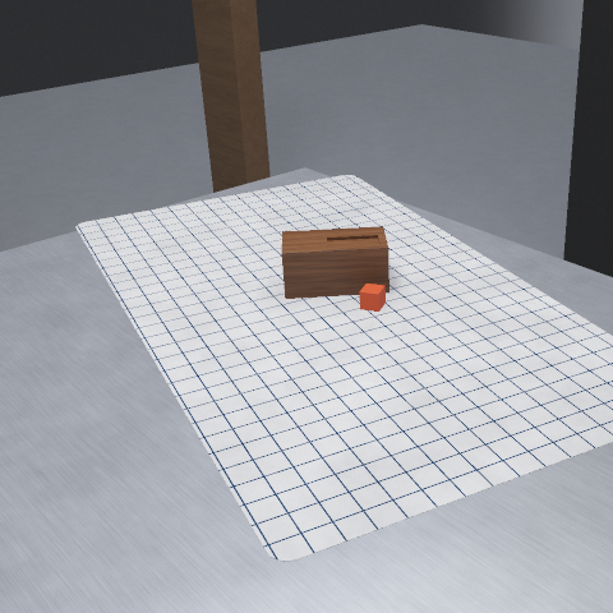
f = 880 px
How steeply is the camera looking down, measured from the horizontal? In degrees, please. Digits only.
27

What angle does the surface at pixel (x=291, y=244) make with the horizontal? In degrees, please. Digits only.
0

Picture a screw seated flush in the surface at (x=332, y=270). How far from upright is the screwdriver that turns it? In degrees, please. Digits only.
90

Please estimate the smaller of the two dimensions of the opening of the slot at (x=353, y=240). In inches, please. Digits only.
1

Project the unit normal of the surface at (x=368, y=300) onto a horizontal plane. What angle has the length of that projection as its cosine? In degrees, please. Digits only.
0

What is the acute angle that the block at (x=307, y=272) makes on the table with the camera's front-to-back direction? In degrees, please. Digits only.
89

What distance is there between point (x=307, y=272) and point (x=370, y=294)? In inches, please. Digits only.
3

